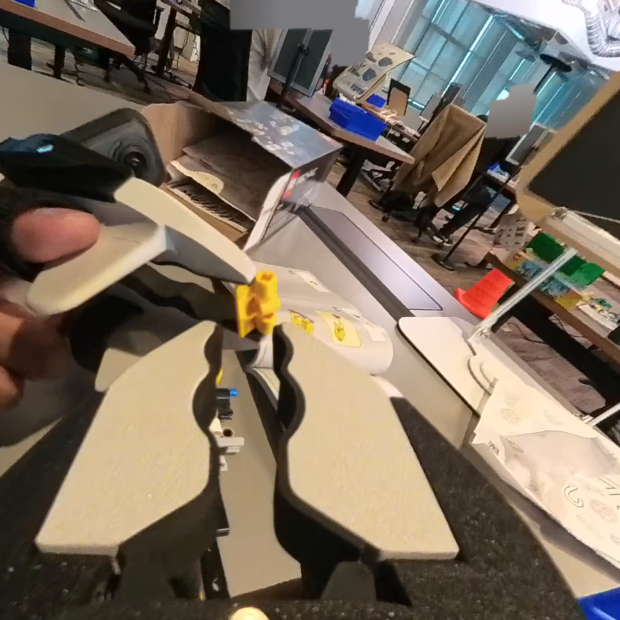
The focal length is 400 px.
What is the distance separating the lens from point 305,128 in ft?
2.029

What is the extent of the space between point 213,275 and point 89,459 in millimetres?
82

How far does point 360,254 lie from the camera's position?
610 millimetres

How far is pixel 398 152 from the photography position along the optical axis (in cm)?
265.2

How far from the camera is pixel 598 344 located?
1.458 meters

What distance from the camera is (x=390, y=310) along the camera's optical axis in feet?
1.654

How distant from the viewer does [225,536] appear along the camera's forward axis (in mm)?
187

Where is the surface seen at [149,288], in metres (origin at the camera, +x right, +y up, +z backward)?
(-0.073, 0.009, -0.173)

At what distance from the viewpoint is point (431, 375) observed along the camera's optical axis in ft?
1.388

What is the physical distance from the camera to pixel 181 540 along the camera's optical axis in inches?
2.50

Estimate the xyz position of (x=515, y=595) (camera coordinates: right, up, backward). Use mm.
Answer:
(29, -42, -59)

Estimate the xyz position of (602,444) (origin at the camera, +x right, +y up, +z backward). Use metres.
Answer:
(0.195, -0.096, -0.303)

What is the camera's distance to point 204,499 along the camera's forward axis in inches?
2.57
